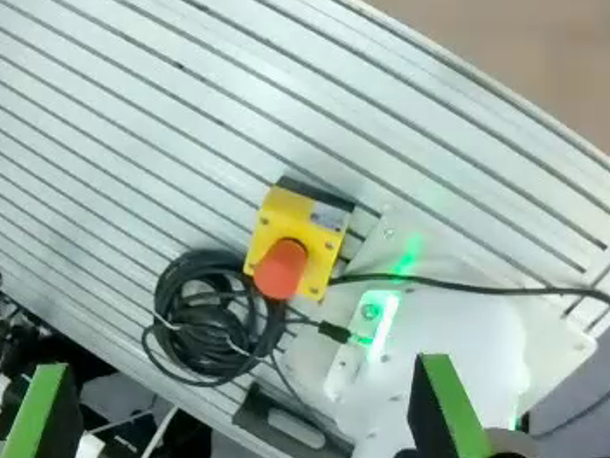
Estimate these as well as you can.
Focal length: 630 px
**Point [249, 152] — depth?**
54.6 cm

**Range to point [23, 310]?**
76.2 cm

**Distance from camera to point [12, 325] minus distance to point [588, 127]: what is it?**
43.7 cm

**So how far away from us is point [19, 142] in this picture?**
60.5 cm

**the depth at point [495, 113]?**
47.3 cm

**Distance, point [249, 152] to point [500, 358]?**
28.2 cm

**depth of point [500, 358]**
51.4 cm

